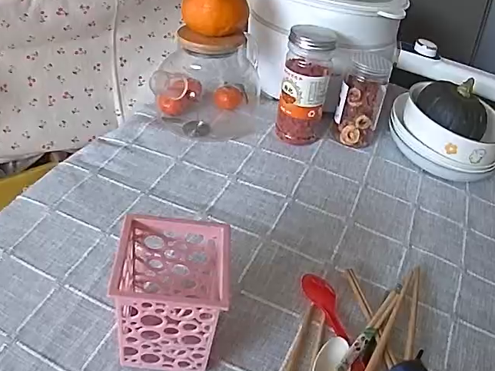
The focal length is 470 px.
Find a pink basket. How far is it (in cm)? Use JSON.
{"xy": [152, 322], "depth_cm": 31.7}
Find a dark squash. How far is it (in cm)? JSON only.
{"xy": [451, 107], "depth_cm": 50.2}
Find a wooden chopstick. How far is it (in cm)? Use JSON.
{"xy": [297, 346], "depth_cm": 37.8}
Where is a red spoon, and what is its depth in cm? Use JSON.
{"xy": [314, 286], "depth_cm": 41.7}
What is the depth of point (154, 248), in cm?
35.8
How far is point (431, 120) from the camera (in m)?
0.515
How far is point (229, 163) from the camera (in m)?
0.554
